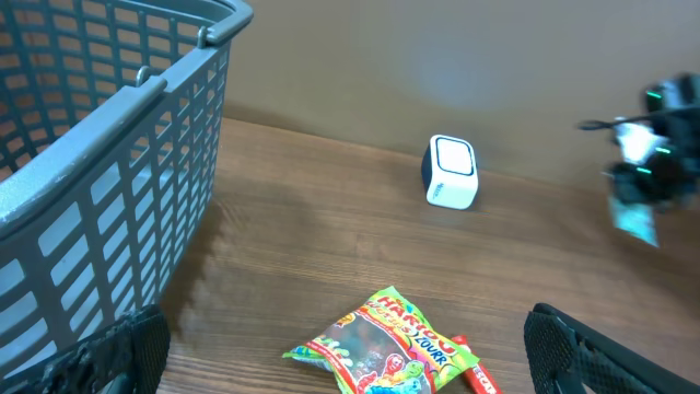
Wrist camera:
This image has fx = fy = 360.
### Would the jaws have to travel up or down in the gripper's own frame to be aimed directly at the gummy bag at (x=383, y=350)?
Down.

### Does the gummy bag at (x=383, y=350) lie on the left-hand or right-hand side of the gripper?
Right.

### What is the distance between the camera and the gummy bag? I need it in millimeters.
About 361 mm.

